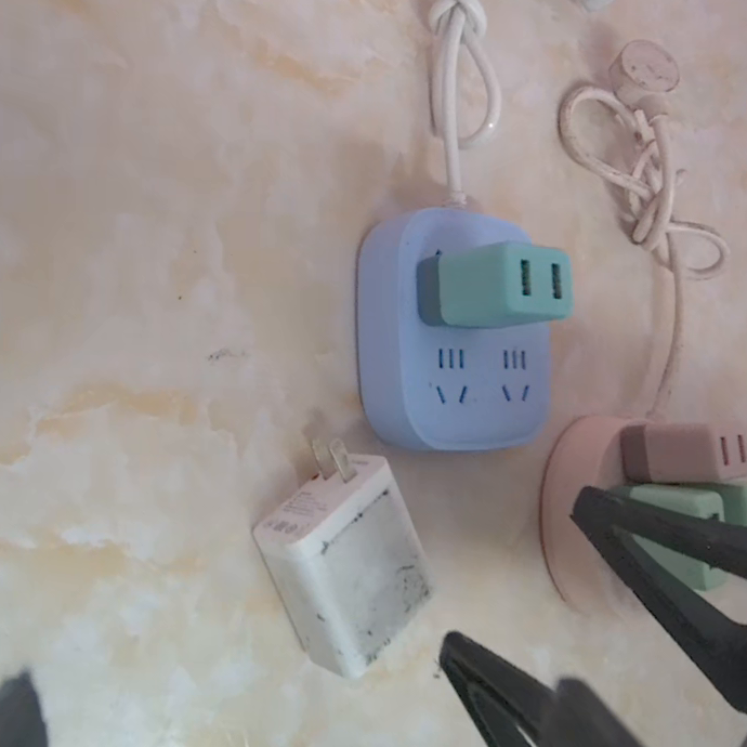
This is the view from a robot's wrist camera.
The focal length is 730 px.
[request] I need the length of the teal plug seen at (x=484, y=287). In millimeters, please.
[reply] That's around 58 millimeters.
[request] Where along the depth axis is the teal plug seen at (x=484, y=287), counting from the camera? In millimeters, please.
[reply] Somewhere near 269 millimeters.
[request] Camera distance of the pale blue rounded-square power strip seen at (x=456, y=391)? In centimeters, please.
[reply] About 30.7 centimeters from the camera.
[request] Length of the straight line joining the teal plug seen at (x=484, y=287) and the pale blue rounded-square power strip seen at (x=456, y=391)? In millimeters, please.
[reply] About 56 millimeters, straight-line.
